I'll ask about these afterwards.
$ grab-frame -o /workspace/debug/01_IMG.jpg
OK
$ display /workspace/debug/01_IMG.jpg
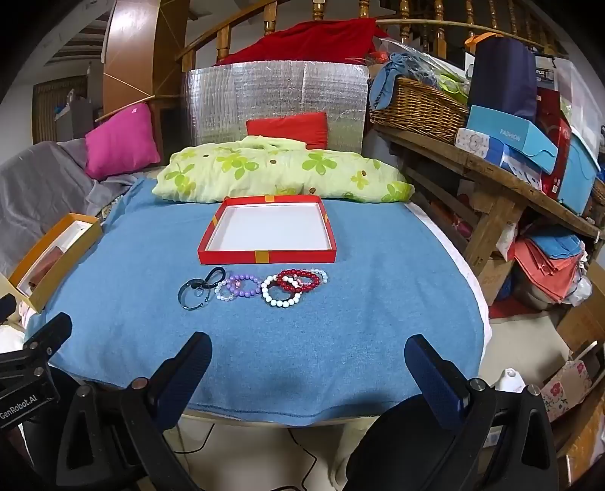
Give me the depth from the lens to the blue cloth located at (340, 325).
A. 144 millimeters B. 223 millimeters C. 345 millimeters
C.
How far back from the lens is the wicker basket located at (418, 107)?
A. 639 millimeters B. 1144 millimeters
A.
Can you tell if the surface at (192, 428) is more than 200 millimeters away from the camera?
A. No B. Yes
B.
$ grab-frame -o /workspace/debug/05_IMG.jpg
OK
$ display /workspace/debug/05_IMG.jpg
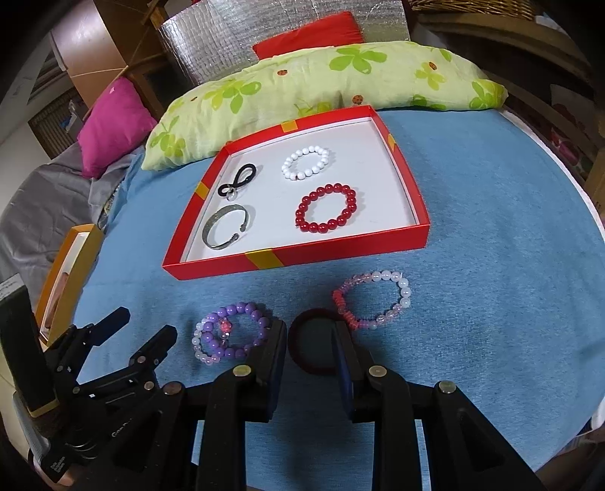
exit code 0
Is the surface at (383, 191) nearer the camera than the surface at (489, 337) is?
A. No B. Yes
A.
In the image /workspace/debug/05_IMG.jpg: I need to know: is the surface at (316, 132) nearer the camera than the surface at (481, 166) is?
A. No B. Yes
A.
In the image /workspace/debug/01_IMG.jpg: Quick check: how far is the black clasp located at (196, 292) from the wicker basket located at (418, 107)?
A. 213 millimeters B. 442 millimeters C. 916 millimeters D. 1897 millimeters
C.
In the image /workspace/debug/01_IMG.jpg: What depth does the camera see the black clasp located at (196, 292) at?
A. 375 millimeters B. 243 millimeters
A.
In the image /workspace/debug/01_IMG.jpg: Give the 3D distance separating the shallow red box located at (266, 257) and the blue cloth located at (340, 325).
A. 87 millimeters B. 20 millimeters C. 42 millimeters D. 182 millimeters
D.
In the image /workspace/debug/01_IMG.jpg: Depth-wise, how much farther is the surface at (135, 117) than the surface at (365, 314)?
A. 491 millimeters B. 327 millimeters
B.
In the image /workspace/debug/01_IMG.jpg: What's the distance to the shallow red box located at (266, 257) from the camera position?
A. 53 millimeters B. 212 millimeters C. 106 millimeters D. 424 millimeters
D.
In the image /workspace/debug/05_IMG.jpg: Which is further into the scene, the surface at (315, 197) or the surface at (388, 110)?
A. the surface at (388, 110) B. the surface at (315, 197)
A.
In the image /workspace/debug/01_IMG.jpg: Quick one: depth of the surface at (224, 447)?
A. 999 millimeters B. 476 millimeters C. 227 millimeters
B.
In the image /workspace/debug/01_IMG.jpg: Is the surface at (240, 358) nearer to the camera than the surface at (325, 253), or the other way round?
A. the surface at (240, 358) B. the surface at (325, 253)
A.
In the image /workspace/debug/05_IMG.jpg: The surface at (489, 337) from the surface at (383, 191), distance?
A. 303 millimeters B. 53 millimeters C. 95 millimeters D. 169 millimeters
D.
